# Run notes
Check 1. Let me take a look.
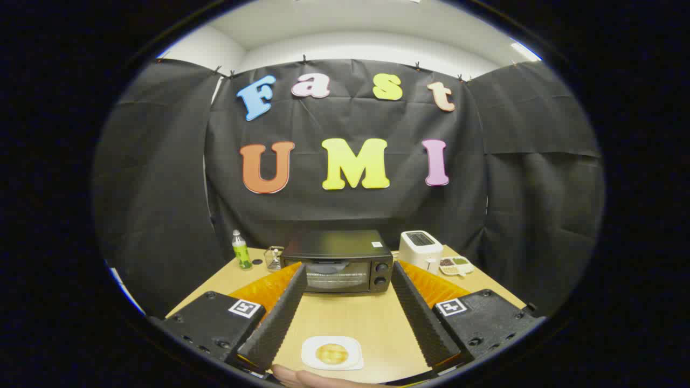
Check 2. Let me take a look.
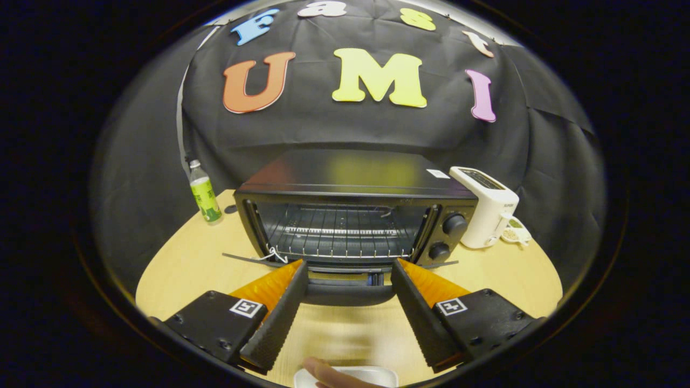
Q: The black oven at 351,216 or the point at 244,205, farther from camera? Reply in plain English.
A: The black oven at 351,216, it's more distant.
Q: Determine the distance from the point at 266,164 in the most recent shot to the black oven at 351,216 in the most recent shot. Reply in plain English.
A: 394 mm or so.
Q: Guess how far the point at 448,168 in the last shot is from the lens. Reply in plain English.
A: It's about 608 mm away.
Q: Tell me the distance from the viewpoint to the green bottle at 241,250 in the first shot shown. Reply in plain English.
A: Maybe 570 mm.
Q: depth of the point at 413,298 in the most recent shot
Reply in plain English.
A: Looks like 85 mm.
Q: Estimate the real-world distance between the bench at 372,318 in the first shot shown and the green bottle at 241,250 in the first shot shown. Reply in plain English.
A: Approximately 563 mm.
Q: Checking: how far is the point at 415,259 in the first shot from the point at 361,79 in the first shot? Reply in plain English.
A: roughly 1142 mm
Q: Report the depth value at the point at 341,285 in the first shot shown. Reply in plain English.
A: Around 482 mm.
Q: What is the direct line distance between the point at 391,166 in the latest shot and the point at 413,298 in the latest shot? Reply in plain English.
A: Roughly 237 mm.
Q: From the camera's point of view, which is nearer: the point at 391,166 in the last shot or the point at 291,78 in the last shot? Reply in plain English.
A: The point at 391,166 in the last shot is closer to the camera.
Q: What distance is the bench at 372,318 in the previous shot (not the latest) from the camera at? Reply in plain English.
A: The bench at 372,318 in the previous shot (not the latest) sits about 380 mm away.
